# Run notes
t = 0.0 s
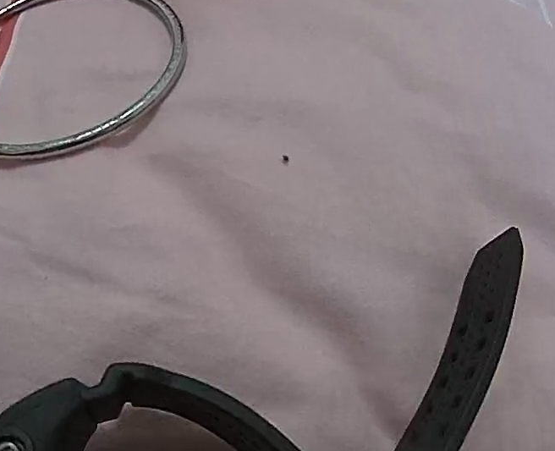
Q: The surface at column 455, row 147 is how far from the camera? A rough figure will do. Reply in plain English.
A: I'd estimate 137mm.
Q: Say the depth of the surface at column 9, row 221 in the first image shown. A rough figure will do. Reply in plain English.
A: About 107mm from the camera.
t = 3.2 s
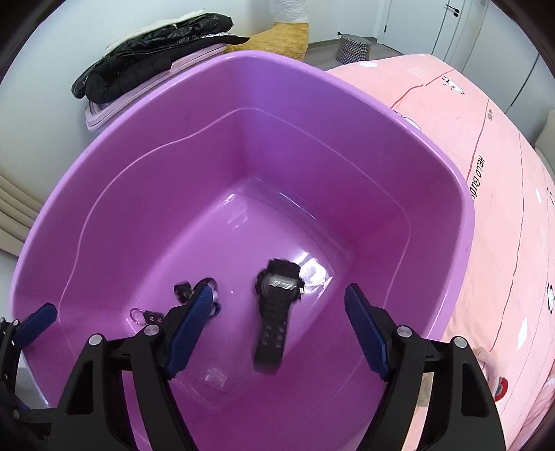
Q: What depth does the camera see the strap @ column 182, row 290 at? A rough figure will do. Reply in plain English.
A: 239mm, roughly.
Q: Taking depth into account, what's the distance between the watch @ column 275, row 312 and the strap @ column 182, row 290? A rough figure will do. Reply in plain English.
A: That's roughly 117mm.
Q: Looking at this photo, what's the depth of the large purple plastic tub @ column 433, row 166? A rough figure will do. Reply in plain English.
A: Estimated at 120mm.
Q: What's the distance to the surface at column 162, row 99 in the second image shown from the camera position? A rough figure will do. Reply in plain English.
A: Depth: 128mm.
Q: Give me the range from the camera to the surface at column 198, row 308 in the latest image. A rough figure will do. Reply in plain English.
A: Somewhere near 93mm.
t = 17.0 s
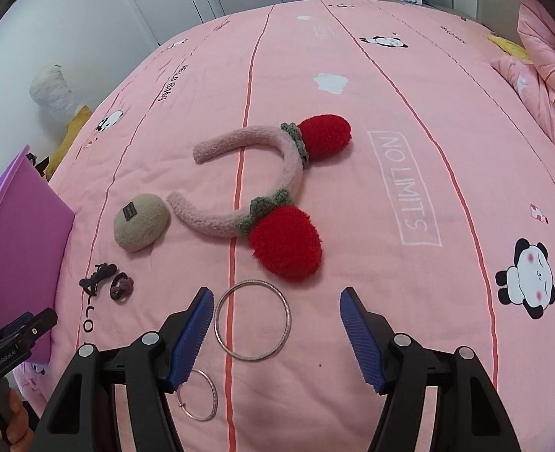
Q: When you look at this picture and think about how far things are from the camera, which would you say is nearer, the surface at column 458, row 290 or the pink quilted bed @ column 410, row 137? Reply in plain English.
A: That would be the surface at column 458, row 290.
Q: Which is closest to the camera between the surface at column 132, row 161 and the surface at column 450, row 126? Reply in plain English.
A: The surface at column 450, row 126 sits closer.
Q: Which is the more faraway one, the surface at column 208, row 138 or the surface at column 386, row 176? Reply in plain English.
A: That's the surface at column 208, row 138.
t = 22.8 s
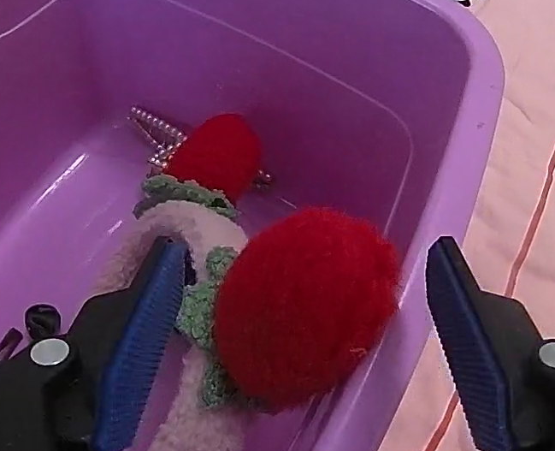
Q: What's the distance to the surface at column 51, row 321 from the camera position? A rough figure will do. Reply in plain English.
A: About 285mm from the camera.
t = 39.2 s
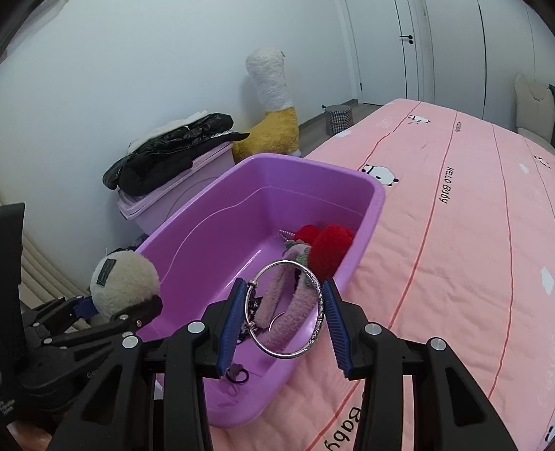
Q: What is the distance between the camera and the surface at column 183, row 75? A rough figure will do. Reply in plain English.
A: It's 1181mm away.
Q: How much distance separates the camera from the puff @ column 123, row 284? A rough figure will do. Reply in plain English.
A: It's roughly 136mm from the lens.
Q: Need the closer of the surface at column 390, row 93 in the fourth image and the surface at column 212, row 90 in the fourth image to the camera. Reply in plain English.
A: The surface at column 390, row 93 in the fourth image, by the look of it.
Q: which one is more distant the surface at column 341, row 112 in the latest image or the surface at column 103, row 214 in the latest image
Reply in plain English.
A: the surface at column 341, row 112 in the latest image
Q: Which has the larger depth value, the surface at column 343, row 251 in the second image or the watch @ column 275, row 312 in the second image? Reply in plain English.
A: The farther one is the surface at column 343, row 251 in the second image.
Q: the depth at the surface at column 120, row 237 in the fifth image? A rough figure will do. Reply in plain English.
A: About 1299mm from the camera.
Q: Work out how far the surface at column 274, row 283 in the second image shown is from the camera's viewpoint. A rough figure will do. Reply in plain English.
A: I'd say 229mm.
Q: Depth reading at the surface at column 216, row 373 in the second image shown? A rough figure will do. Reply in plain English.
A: Somewhere near 223mm.
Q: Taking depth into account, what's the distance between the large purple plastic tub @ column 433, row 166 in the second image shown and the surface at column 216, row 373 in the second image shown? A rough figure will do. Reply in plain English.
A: Best guess: 314mm.
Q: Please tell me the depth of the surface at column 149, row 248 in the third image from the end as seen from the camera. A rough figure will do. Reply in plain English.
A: It's 252mm away.
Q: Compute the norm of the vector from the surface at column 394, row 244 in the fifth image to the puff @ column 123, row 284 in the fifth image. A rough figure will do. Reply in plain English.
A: It comes to 451mm.
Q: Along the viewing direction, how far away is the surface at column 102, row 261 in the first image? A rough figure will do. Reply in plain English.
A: Roughly 105mm.
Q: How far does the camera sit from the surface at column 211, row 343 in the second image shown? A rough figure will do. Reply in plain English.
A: The depth is 235mm.
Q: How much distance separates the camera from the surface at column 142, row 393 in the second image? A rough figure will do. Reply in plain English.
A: 41mm, roughly.
